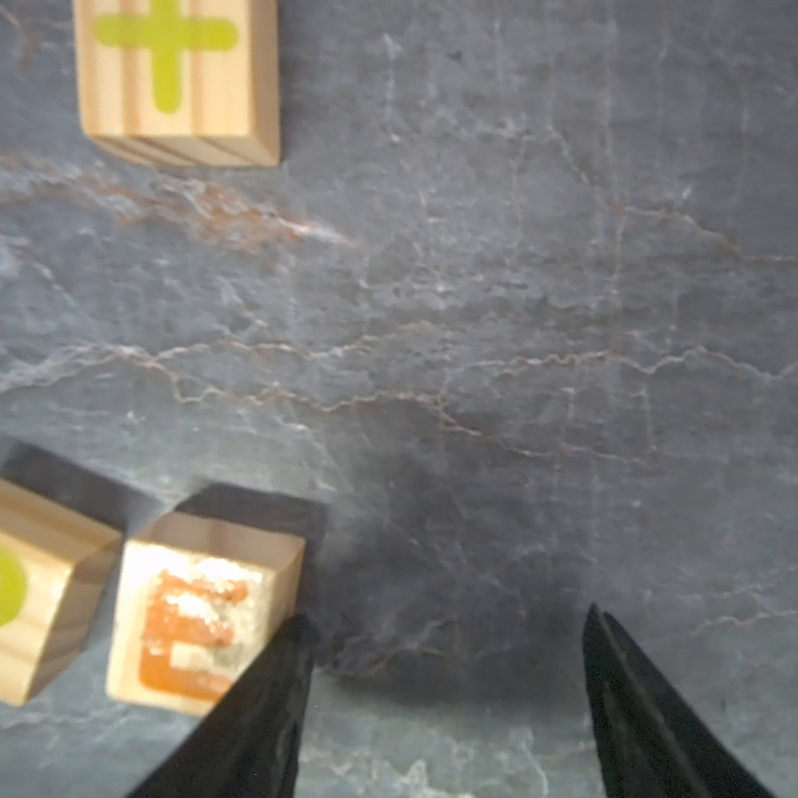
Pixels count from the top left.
Measured at the fingertips, my distance to the block at (x=2, y=566) is 85 millimeters.
